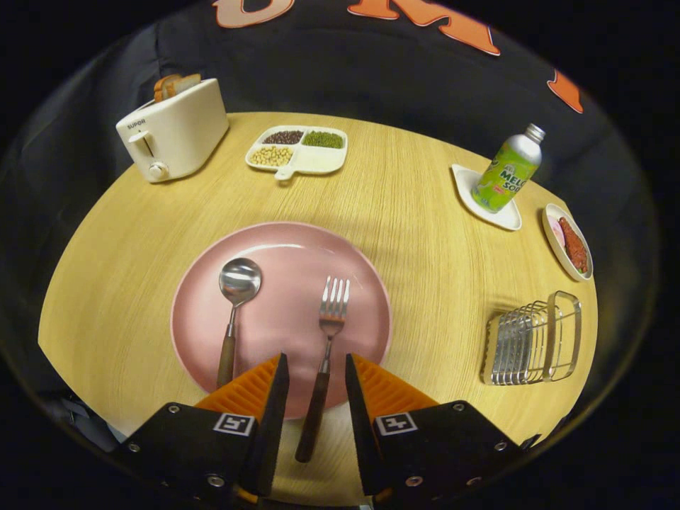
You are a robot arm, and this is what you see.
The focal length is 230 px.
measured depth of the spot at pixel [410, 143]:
443mm
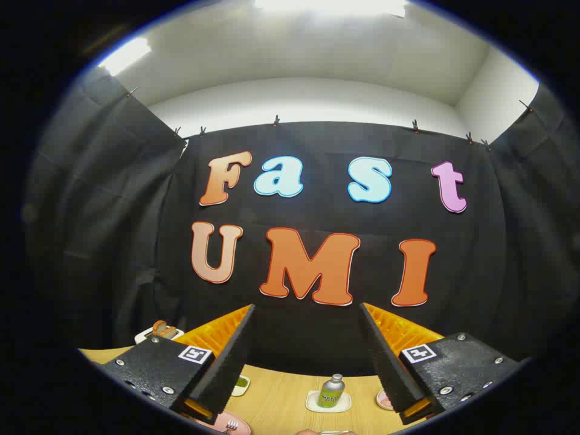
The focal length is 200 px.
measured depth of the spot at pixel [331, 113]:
1256mm
